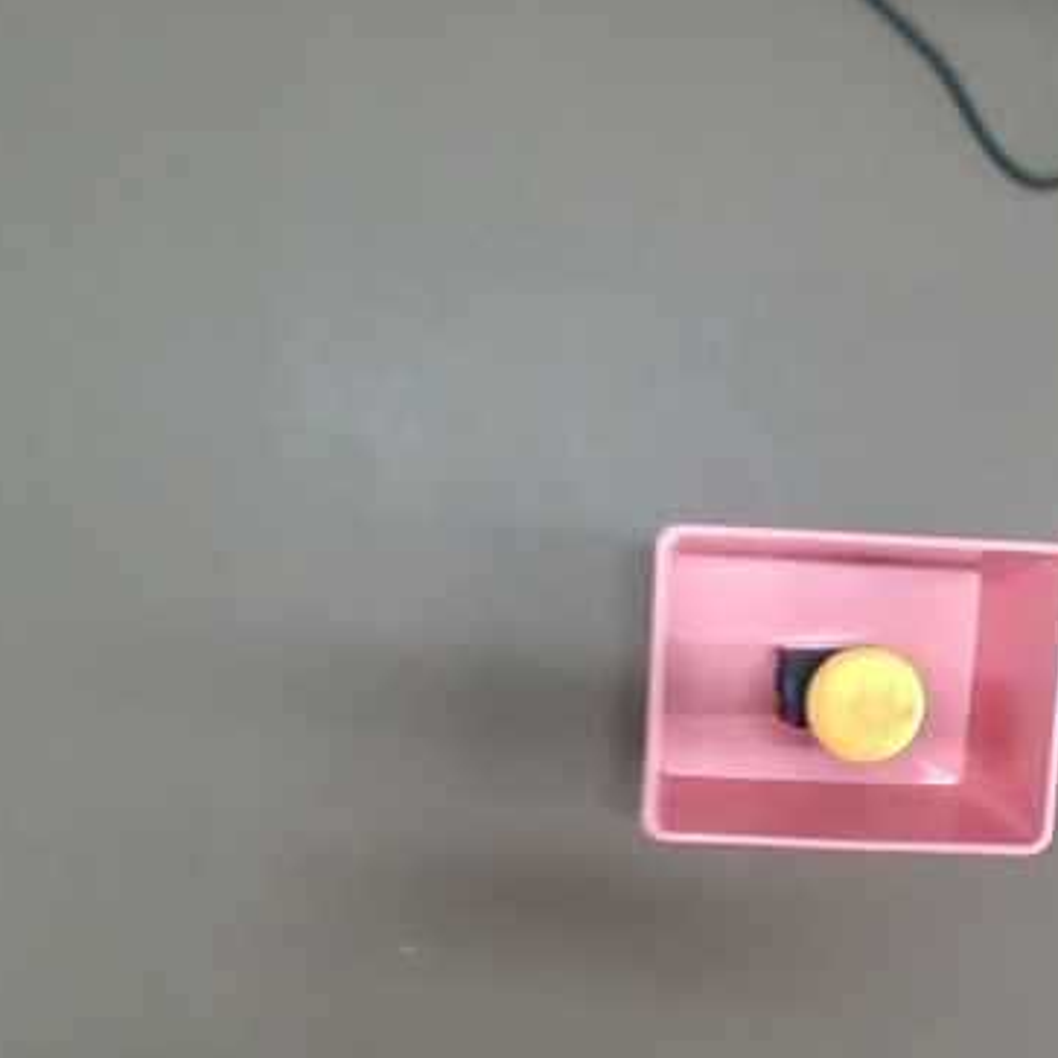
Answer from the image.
> Give the 3D distance separating the yellow cap at x=867, y=692 and the pink box at x=977, y=610.
Options: 29.8 cm | 17.7 cm | 10.6 cm | 50.0 cm
10.6 cm
> With the gripper opened to 2 cm, will the yellow cap fit between the fingers?
Options: Yes | No
No
> The yellow cap — depth?
Options: 22.8 cm | 37.7 cm
37.7 cm
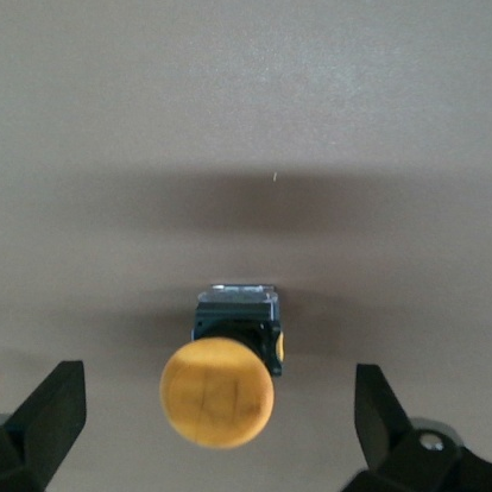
> The yellow cap at x=216, y=385 — depth?
Options: 7.1 cm | 15.0 cm | 3.4 cm
15.0 cm
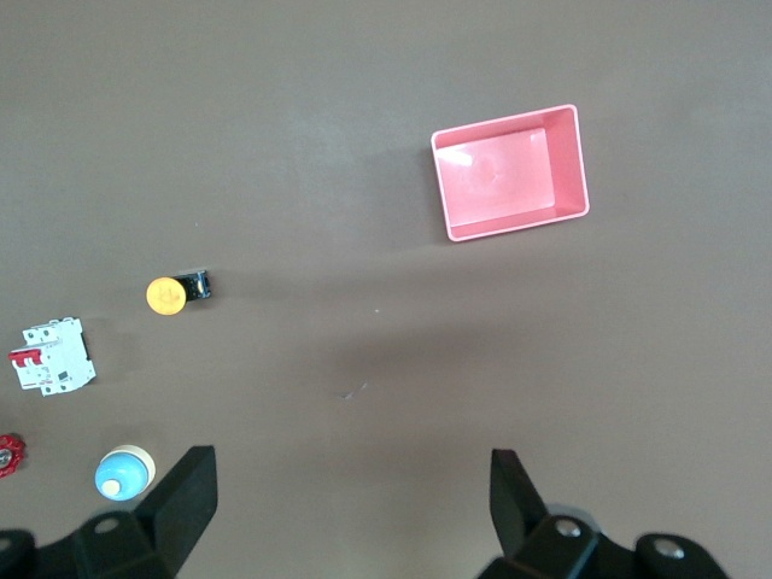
> The yellow cap at x=167, y=298 — depth?
Options: 46.8 cm | 29.2 cm
46.8 cm
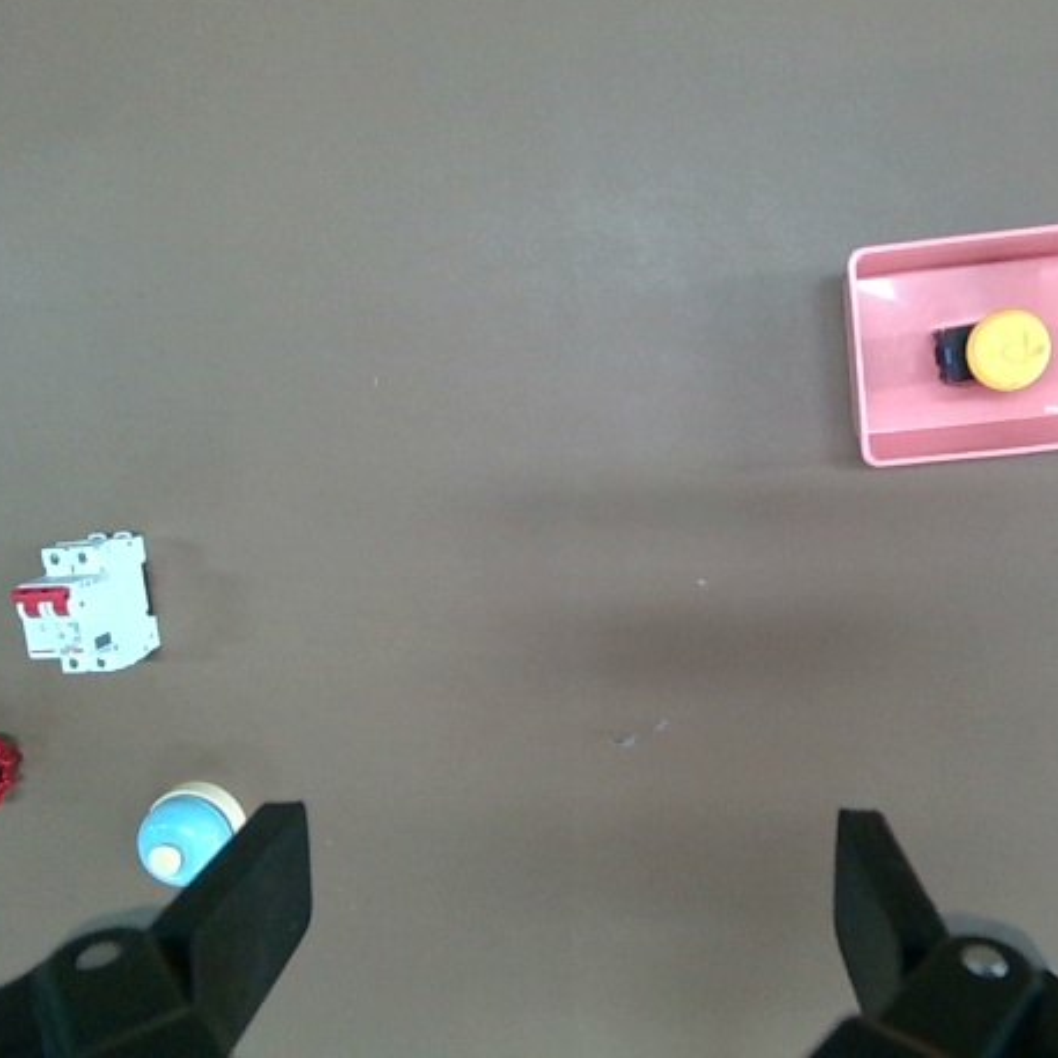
> The yellow cap at x=1008, y=350 — depth?
Options: 85.0 cm | 43.2 cm | 167.3 cm | 329.0 cm
43.2 cm
